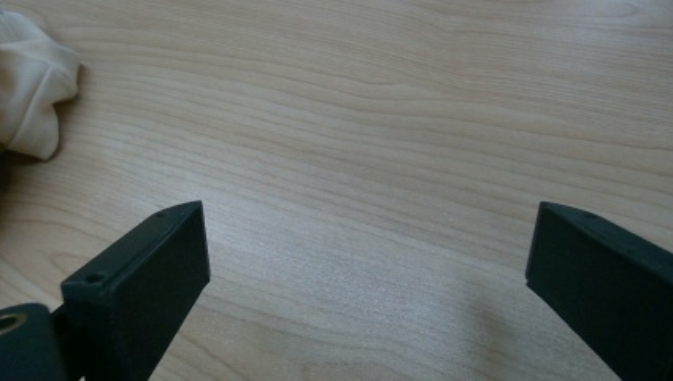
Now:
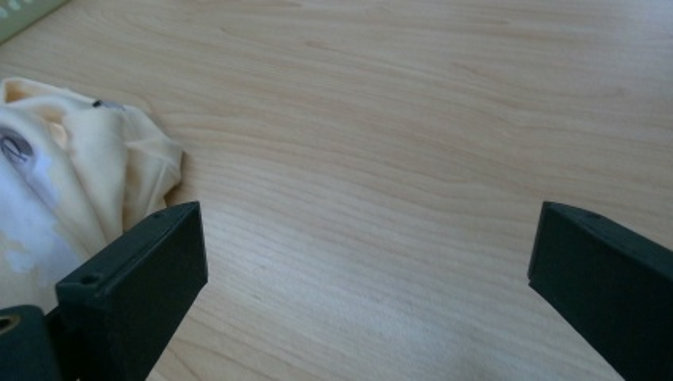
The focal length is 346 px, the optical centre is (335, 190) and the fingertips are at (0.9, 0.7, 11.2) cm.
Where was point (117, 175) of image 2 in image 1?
out of view
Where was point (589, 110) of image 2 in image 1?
[520, 15]
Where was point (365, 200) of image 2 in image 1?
[284, 104]
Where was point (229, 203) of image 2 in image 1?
[133, 115]
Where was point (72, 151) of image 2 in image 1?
out of view
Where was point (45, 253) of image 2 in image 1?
out of view
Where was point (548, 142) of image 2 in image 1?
[478, 45]
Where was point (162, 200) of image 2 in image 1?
[51, 110]
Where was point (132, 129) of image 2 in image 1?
[10, 31]
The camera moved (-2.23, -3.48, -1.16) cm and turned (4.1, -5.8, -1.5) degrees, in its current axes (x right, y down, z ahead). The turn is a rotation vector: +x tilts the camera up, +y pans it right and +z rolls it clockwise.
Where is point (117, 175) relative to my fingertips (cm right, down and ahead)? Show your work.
Same point in image 1: out of view, so can't triangulate
Estimated depth ≈ 16.4 cm
Right of the camera = (x − centre x) × depth ÷ focal length = (117 − 335) × 16.4 ÷ 346 = -10.3 cm
Down from the camera = (y − centre y) × depth ÷ focal length = (175 − 190) × 16.4 ÷ 346 = -0.7 cm
Offset = (right, down, depth) − fingertips = (-10.3, -0.7, 16.4) − (0.9, 0.7, 11.2) = (-11.2, -1.4, 5.2) cm
If I closed now, would that point be between the fingertips? no
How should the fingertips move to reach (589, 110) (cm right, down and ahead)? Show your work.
Same point in image 1: (520, 15)
Lens distortion: small
Without the rotation = (520, 15) rotated by (-4.1, 5.8, 1.5) degrees = (565, 41)
Disparity in y = 41 − 110 = -69 px
Pixels from centre = 41 − 190 = -149 px
Depth = (focal length × move down − pixels from centre × move ahead) ÷ disparity = (346 × (-3.48) − (-149) × (-1.16)) ÷ (-69) = (-1204.08 − 172.84) ÷ (-69) = -1376.92 ÷ (-69) = 20.0 cm
Right of the camera ≈ 14.9 cm
Down from the camera ≈ -4.6 cm
Offset = (right, down, depth) − fingertips = (14.9, -4.6, 20.0) − (0.9, 0.7, 11.2) = (14.0, -5.3, 8.8) cm
If I closed now, would that point be between the fingertips? no
